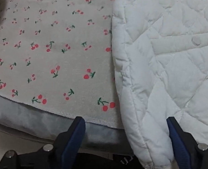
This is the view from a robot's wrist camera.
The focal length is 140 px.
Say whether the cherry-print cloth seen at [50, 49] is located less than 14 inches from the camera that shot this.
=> yep
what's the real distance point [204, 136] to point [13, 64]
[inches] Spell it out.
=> nine inches
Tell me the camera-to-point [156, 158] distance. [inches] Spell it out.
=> three inches
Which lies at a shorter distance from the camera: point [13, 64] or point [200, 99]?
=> point [200, 99]
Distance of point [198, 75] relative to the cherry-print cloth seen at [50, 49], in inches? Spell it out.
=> seven inches
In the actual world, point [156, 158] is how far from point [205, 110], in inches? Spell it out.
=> three inches
